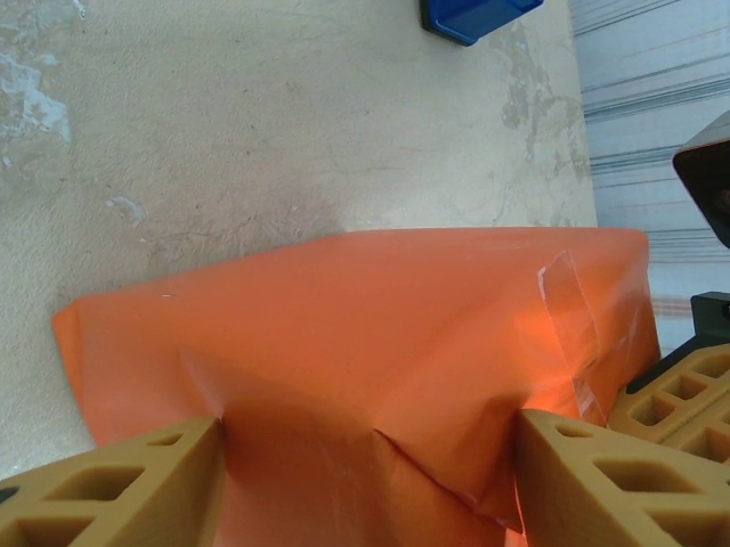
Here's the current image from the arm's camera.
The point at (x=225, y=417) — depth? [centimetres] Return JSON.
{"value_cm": 8.6}

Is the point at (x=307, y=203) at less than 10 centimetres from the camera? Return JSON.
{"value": false}

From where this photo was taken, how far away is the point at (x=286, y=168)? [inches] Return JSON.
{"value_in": 9.1}

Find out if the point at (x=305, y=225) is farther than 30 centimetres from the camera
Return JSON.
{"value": false}

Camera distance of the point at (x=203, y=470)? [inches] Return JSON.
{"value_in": 3.2}

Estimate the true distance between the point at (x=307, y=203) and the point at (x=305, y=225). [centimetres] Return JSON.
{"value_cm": 1.2}

